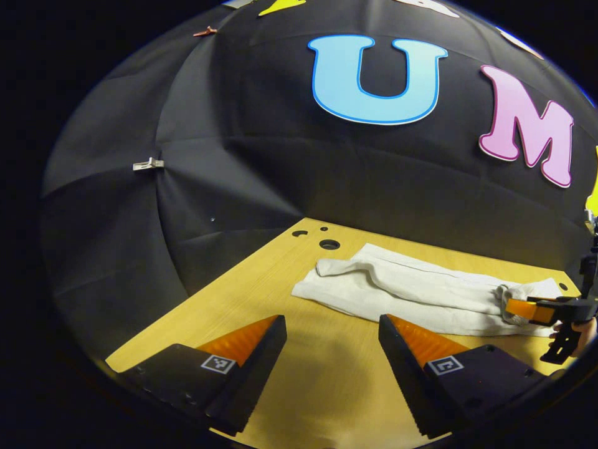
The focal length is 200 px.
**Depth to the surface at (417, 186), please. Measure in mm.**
About 399 mm

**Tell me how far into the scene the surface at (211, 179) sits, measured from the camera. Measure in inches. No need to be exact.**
About 22 in

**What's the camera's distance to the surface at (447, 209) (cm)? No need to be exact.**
About 39 cm

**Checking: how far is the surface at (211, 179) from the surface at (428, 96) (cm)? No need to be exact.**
About 61 cm

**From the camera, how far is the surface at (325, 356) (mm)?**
About 203 mm

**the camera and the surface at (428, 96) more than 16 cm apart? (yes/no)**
Yes

